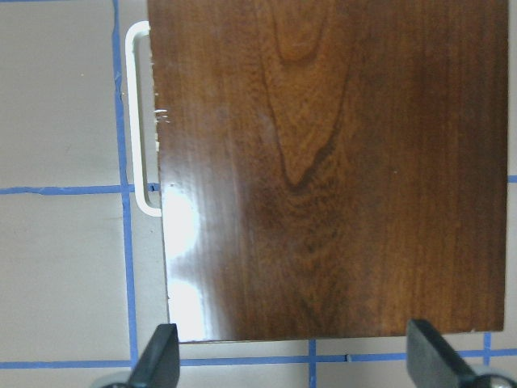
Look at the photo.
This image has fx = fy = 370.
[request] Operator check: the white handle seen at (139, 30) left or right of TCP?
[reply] left
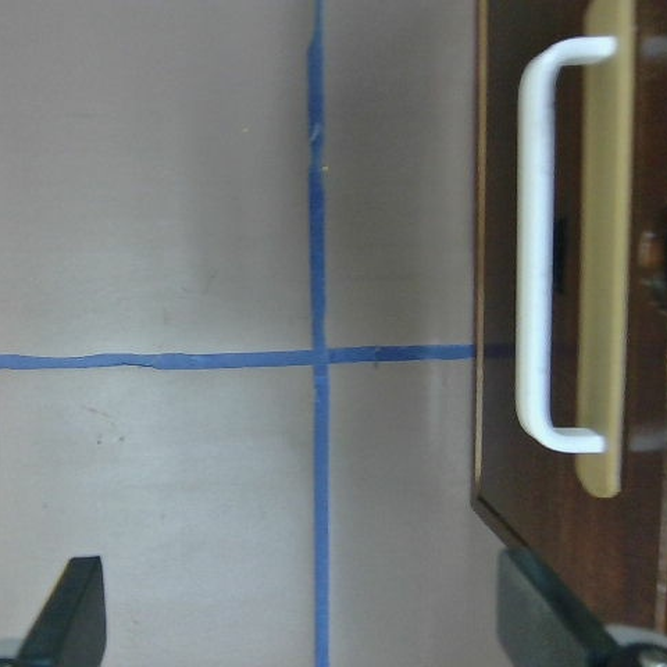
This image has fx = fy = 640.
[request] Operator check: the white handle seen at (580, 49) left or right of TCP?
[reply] right
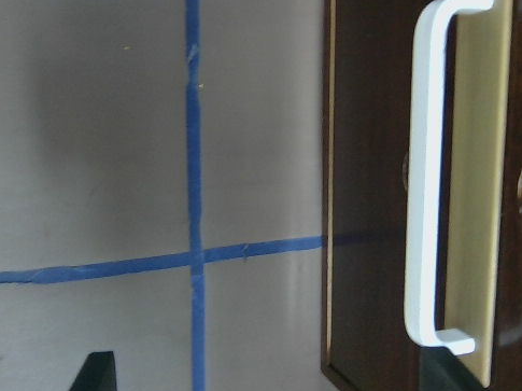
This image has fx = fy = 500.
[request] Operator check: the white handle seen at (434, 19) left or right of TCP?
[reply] right
